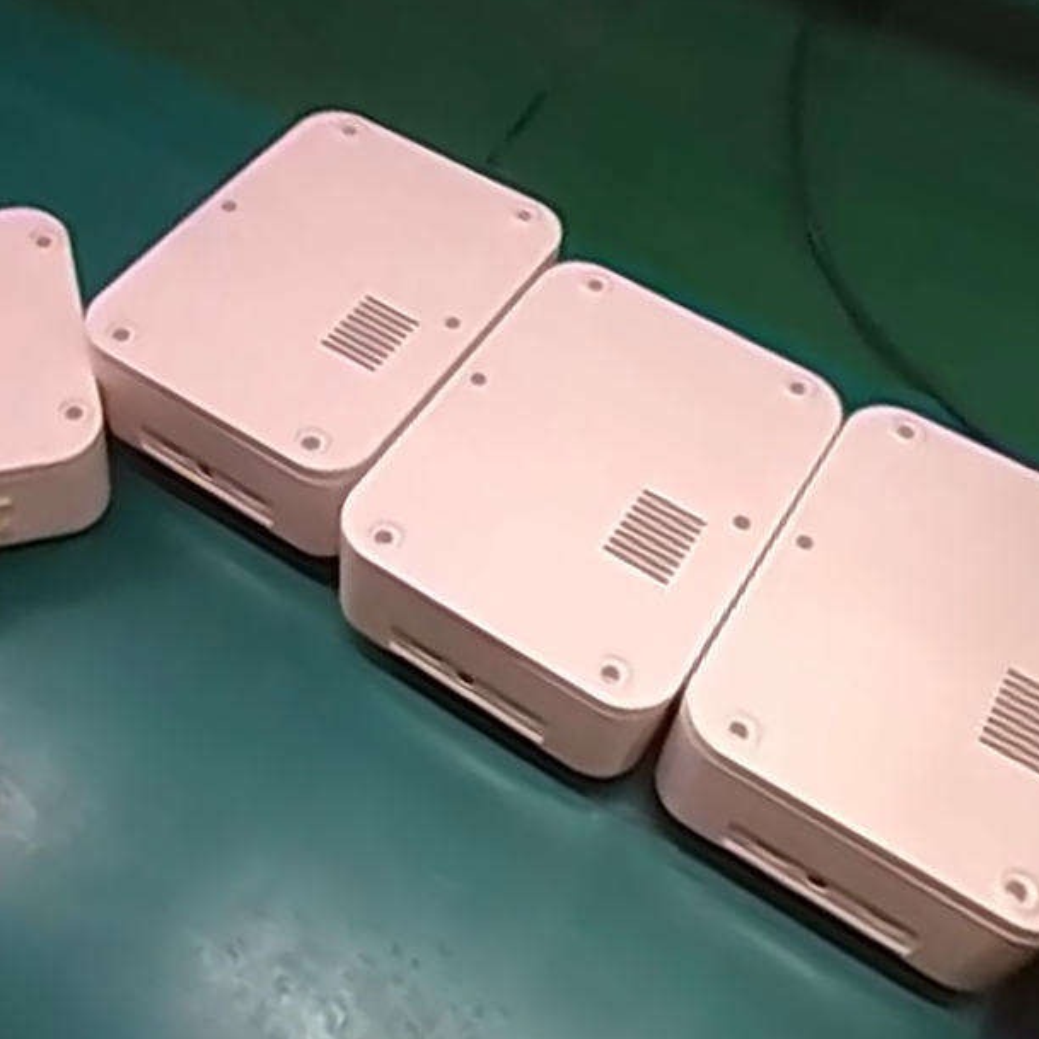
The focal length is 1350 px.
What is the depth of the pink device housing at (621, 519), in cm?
38.8
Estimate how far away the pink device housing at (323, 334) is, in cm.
41.1
